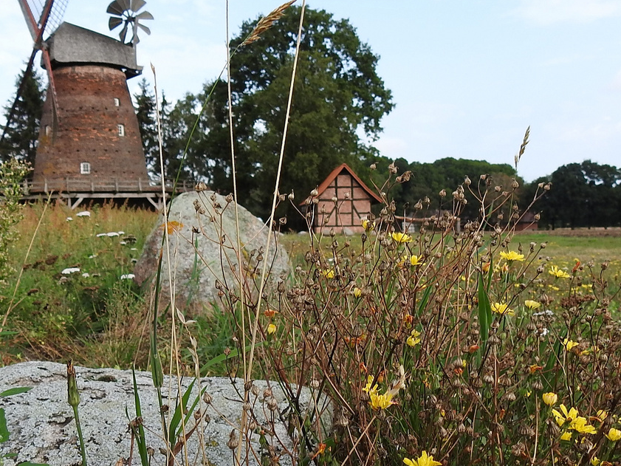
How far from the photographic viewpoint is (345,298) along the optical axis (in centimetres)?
214

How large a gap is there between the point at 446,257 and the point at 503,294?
733 millimetres

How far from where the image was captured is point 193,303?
5.00 meters

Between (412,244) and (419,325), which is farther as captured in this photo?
(412,244)

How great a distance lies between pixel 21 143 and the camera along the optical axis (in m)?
37.2

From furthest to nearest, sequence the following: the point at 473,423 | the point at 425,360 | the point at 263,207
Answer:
the point at 263,207
the point at 425,360
the point at 473,423

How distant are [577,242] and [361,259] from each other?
19.3 m

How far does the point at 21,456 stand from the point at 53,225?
23.3ft

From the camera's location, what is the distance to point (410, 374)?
1834 millimetres

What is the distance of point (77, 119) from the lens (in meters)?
24.7

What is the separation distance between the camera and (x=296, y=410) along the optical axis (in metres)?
1.75

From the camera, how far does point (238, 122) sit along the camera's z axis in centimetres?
3206

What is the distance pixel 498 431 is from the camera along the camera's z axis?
138 cm

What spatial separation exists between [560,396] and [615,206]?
74.1 meters

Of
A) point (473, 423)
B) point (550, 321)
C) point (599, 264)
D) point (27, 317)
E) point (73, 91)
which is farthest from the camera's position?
point (73, 91)

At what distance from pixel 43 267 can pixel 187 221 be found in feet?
4.79

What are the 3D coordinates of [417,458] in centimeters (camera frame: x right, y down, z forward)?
(26, 54, 142)

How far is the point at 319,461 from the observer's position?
1.89m

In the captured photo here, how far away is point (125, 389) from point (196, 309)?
249 centimetres

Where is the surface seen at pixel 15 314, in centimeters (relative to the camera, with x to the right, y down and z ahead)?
(-224, 62, 456)

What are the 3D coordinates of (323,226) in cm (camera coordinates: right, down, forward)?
(7, -3, 299)

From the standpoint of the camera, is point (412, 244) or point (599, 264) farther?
point (599, 264)

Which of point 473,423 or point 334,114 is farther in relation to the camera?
point 334,114
